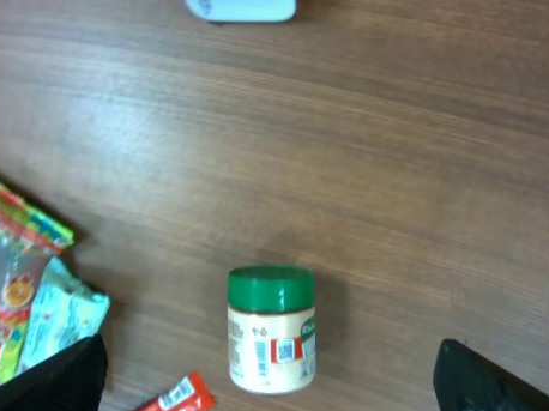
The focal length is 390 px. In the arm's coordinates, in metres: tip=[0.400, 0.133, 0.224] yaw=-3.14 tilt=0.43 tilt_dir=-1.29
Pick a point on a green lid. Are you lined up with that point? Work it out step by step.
Green lid: pixel (269, 288)
Where the gripper would land: (306, 252)
Error right in the image ~ -0.023 m
Error up in the image ~ -0.018 m
Image right, in the arm's axes = (cos(yaw), sin(yaw)) = (cos(-3.14), sin(-3.14)) = (-1.000, -0.002)
Image up, in the arm's axes = (-sin(yaw), cos(yaw)) = (0.002, -1.000)
Move = error right * image right + error up * image up = -0.023 * (-1.000, -0.002) + (-0.018) * (0.002, -1.000) = (0.023, 0.018) m
Target = tip + move = (0.400, 0.133) + (0.023, 0.018) = (0.423, 0.151) m
Length of the move = sqrt(0.023**2 + 0.018**2) = 0.029 m
Lined up (within 0.02 m)? 0.029 >= 0.02, so no
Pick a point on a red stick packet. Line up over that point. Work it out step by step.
Red stick packet: pixel (186, 400)
Where the gripper would land: (306, 252)
Error right in the image ~ -0.105 m
Error up in the image ~ -0.135 m
Image right, in the arm's axes = (cos(yaw), sin(yaw)) = (cos(-3.14), sin(-3.14)) = (-1.000, -0.002)
Image up, in the arm's axes = (-sin(yaw), cos(yaw)) = (0.002, -1.000)
Move = error right * image right + error up * image up = -0.105 * (-1.000, -0.002) + (-0.135) * (0.002, -1.000) = (0.105, 0.135) m
Target = tip + move = (0.400, 0.133) + (0.105, 0.135) = (0.505, 0.268) m
Length of the move = sqrt(0.105**2 + 0.135**2) = 0.171 m
Already lined up (within 0.02 m)? 0.171 >= 0.02, so no
